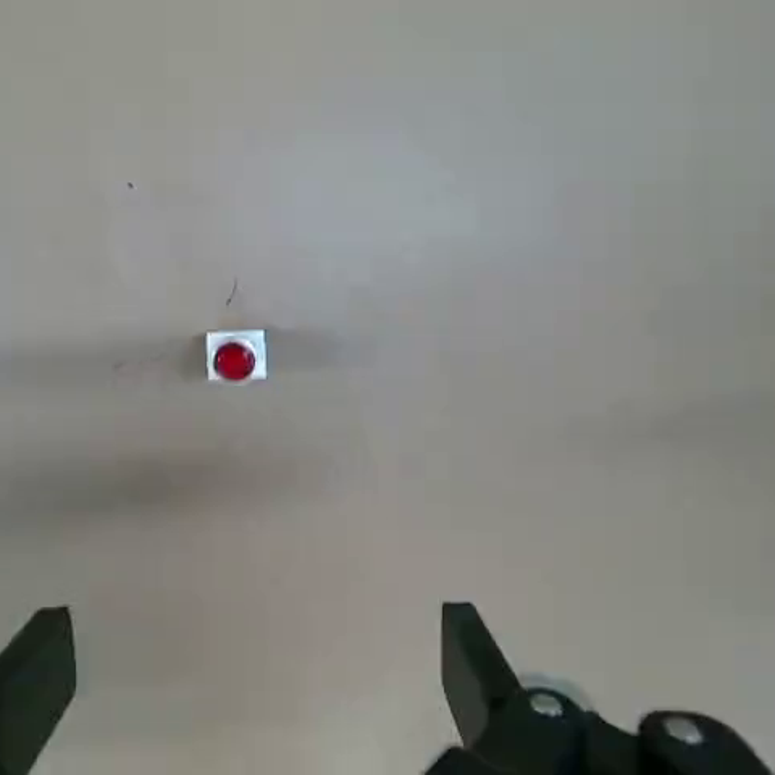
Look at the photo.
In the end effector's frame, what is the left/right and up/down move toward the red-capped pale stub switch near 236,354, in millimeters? 29mm left and 50mm up
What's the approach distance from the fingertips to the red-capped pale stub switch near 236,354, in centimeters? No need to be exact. Around 22cm
